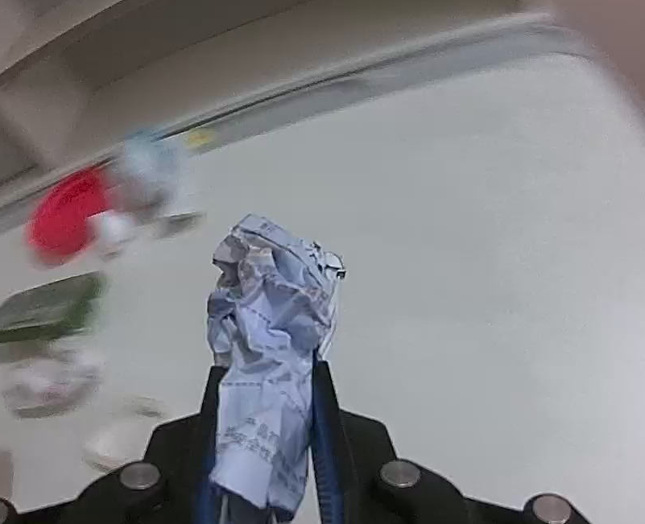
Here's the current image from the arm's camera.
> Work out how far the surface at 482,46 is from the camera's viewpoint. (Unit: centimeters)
~33.6 centimeters
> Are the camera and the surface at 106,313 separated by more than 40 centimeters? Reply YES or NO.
NO
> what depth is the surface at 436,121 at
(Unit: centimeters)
~30.5 centimeters
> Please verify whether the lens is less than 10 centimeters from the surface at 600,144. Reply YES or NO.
NO
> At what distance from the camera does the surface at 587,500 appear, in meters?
~0.157 meters
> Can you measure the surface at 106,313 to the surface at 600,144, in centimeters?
~32.5 centimeters
